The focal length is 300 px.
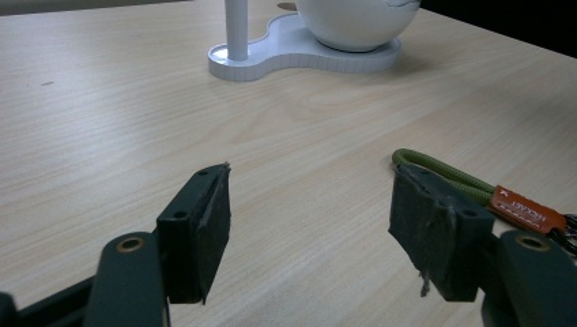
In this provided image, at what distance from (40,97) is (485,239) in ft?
0.973

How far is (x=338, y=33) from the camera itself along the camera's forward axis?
297 millimetres

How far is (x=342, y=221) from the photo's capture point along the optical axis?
168 millimetres

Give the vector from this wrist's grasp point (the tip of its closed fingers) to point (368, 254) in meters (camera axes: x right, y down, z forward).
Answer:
(0.032, 0.040, 0.041)

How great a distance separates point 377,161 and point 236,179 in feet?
0.331

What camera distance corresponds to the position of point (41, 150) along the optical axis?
0.608 feet

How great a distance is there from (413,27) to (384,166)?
359 mm

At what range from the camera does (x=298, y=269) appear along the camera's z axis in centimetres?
14.4

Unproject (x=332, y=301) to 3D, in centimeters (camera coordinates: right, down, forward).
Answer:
(2.0, 6.3, 13.4)

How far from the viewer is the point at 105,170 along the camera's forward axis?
7.00 inches

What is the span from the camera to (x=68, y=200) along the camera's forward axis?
0.159 metres

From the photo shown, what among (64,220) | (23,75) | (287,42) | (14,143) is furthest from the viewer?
(287,42)

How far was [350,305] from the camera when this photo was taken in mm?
133

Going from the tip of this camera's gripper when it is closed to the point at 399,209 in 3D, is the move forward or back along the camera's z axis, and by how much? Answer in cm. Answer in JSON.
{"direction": "back", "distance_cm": 2.1}

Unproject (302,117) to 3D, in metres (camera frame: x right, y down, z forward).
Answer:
(0.012, -0.038, 0.243)

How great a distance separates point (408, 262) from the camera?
0.153 metres

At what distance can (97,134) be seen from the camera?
0.664 feet

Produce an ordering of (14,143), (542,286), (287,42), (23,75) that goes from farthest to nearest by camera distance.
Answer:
(287,42)
(23,75)
(14,143)
(542,286)

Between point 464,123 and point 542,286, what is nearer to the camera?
point 542,286

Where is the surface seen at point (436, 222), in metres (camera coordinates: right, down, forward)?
(0.037, 0.015, 0.074)

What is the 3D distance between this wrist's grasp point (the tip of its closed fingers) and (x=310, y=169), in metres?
0.085

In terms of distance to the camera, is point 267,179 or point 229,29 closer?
point 267,179

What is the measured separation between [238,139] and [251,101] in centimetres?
5.4

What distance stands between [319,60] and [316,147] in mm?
134

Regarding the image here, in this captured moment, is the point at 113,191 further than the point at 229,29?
No

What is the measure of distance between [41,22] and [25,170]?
10.68 inches

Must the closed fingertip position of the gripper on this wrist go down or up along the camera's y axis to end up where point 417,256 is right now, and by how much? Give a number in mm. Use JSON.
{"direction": "down", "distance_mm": 19}
